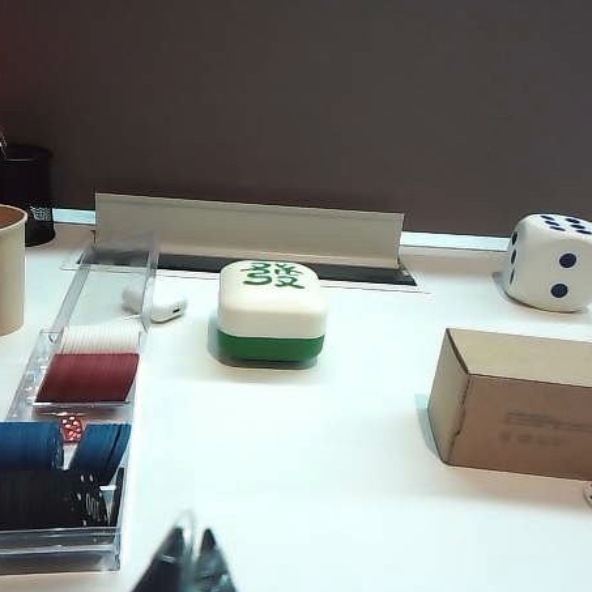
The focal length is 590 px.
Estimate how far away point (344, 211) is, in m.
0.70
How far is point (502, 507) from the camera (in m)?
0.35
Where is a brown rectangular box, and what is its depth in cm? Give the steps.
Location: (519, 404)
Endpoints: (538, 474), (552, 339)
Apparent span = √((552 − 538)² + (474 − 339)²) = 136 px
Actual span ≈ 8.9 cm
Distance = focal length × actual span / apparent span = 590 × 8.9 / 136 = 38.6 cm
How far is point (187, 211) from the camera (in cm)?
70.2
